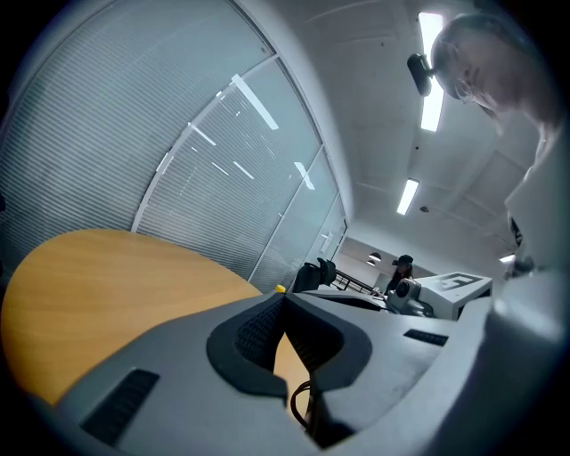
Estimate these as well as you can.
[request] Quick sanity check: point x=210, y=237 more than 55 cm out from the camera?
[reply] Yes.
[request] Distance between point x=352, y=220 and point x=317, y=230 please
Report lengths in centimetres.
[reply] Around 217.4 cm.
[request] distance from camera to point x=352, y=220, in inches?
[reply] Roughly 149.1 in from the viewpoint.
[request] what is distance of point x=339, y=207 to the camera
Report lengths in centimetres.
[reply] Estimated at 267.6 cm.
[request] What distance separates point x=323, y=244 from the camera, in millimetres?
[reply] Maybe 2692 mm.
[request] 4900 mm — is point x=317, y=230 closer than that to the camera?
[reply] Yes.
